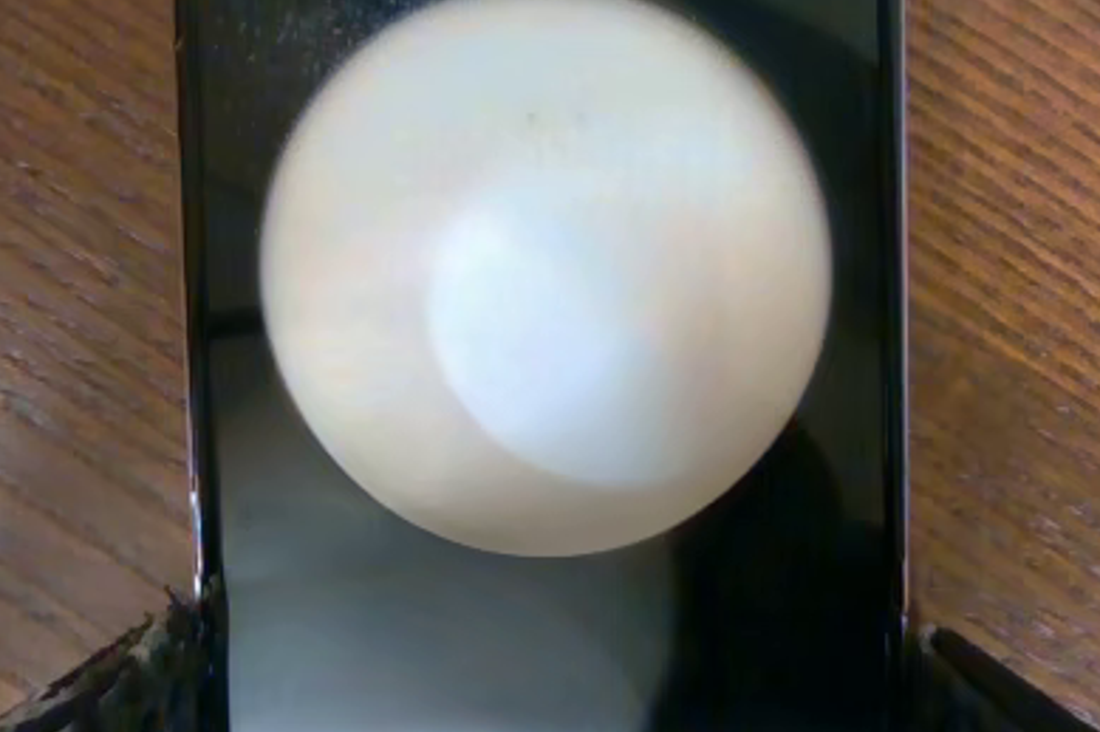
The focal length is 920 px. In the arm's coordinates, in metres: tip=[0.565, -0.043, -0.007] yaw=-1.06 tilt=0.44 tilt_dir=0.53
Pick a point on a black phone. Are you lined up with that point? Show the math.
Black phone: pixel (632, 699)
Spot straight below the gripper: (563, 677)
Gap right in the image ≈ 0.007 m
Gap up in the image ≈ 0.002 m
Image right, in the arm's axes = (cos(yaw), sin(yaw)) = (cos(-1.06), sin(-1.06)) = (0.489, -0.872)
Image up, in the arm's axes = (-sin(yaw), cos(yaw)) = (0.872, 0.489)
Move = gap right × image right + gap up × image up = 0.007 × (0.489, -0.872) + 0.002 × (0.872, 0.489) = (0.005, -0.005) m
New position = tip + move = (0.565, -0.043) + (0.005, -0.005) = (0.570, -0.048) m
Distance to move = √(0.005² + (-0.005)²) = 0.007 m
Lined up (within 0.02 m)? 0.007 < 0.02, so yes
